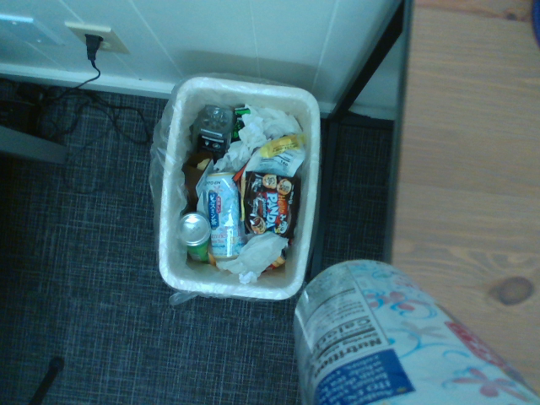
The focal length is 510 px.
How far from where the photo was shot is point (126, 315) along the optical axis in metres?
1.160

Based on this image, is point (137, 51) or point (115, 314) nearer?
point (137, 51)

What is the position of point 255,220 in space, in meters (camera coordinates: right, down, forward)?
(-0.025, 0.036, 0.800)

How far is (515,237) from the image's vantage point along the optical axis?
0.399 m

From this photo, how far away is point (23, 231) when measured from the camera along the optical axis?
117.4 cm

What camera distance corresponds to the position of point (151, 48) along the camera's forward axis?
841 mm

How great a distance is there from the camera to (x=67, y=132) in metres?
1.178

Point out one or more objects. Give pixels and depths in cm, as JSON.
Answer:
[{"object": "dark snack packet", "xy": [270, 206], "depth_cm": 79.3}]

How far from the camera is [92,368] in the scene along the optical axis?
3.805 feet

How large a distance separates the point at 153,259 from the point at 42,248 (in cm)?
25.5

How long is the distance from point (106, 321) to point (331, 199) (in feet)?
1.886

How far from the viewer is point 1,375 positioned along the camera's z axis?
3.831 ft

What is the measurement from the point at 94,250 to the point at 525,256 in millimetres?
977

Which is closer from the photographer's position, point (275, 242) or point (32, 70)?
point (275, 242)

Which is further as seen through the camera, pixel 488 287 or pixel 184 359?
pixel 184 359

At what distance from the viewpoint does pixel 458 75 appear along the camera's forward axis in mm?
402

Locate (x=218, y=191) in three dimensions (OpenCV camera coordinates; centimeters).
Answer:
(-8.3, -0.9, 81.3)

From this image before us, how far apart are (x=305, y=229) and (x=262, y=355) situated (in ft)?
1.675
